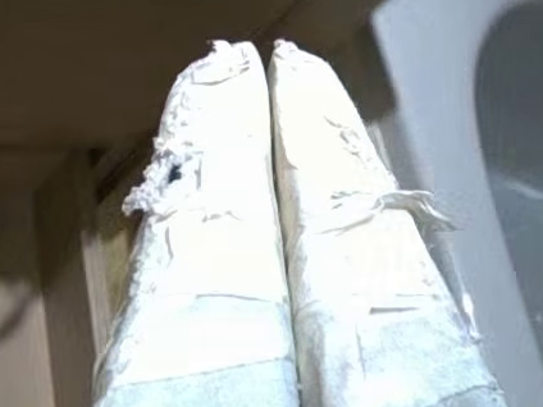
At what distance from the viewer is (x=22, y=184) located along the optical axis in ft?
2.41

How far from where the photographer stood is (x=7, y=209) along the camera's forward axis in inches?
29.99

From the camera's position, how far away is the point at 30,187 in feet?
2.46

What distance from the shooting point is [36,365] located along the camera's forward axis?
2.420ft

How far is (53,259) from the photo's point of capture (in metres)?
0.73

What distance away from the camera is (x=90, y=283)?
67.4 cm
